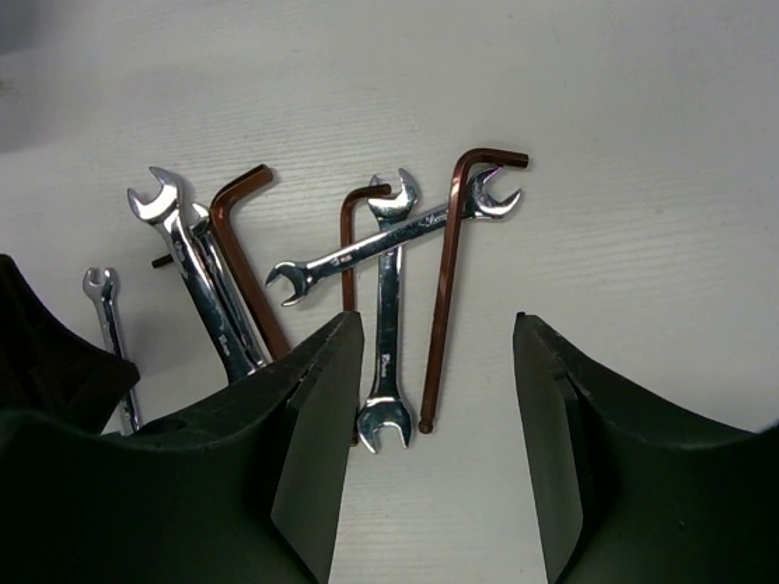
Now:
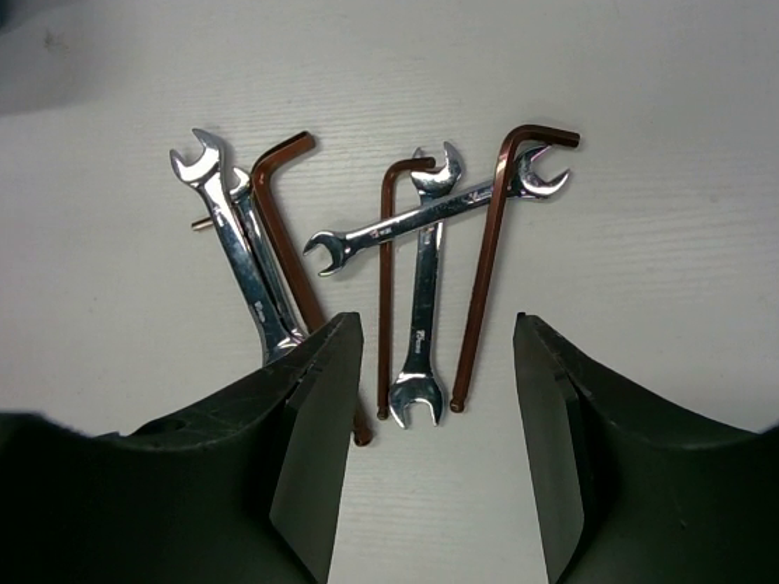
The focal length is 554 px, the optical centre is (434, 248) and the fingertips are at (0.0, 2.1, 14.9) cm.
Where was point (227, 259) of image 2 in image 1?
[190, 294]
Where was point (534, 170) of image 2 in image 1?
[487, 191]
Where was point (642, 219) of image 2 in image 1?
[592, 233]
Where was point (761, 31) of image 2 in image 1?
[689, 51]
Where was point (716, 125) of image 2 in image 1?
[656, 140]
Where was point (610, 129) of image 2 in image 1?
[556, 148]
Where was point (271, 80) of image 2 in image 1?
[226, 116]
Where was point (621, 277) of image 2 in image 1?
[576, 291]
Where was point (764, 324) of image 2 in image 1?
[714, 327]
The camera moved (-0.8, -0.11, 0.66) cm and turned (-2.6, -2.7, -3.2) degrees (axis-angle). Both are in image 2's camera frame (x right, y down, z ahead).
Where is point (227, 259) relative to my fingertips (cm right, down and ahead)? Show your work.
Same point in image 1: (190, 294)
Lens distortion: small
Corrected for the turn = (190, 294) rotated by (2.6, 2.7, 3.2) degrees = (220, 255)
Shift in x = 220 − 227 = -7 px, too small to triangulate
Depth ≈ 32.7 cm
Right of the camera = (x − centre x) × depth / focal length = (227 − 434) × 32.7 / 554 = -12.2 cm
Down from the camera = (y − centre y) × depth / focal length = (259 − 248) × 32.7 / 554 = 0.6 cm
Offset = (right, down, depth) − fingertips = (-12.2, 0.6, 32.7) − (0.0, 2.1, 14.9) = (-12.2, -1.5, 17.8) cm
Between the fingers? no
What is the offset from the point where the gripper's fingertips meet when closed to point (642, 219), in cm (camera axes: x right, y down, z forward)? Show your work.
Same point in image 1: (592, 233)
Lens distortion: small
Corrected for the turn = (592, 233) rotated by (2.6, 2.7, 3.2) degrees = (622, 217)
Shift in x = 622 − 642 = -20 px
Pixels from centre = 622 − 434 = 188 px
Depth = (focal length × move right − pixels from centre × move ahead) / shift = (554 × (-0.8) − 188 × 0.66) / (-20) = (-443.2 − 124.08) / (-20) = -567.28 / (-20) = 28.4 cm
Right of the camera = (x − centre x) × depth / focal length = (642 − 434) × 28.4 / 554 = 10.7 cm
Down from the camera = (y − centre y) × depth / focal length = (219 − 248) × 28.4 / 554 = -1.5 cm
Offset = (right, down, depth) − fingertips = (10.7, -1.5, 28.4) − (0.0, 2.1, 14.9) = (10.7, -3.6, 13.5) cm
Between the fingers? no
